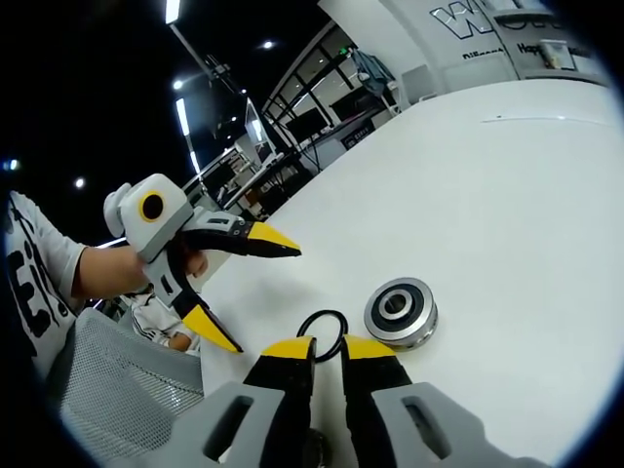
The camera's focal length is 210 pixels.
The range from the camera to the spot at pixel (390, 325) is 101 mm.
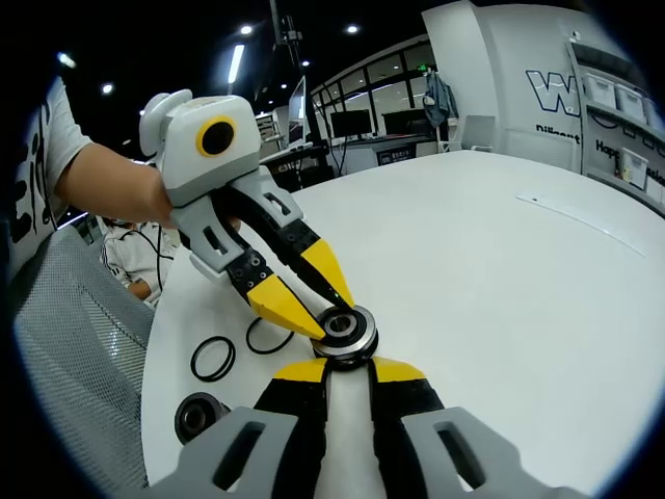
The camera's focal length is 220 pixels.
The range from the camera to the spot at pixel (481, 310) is 133 mm.
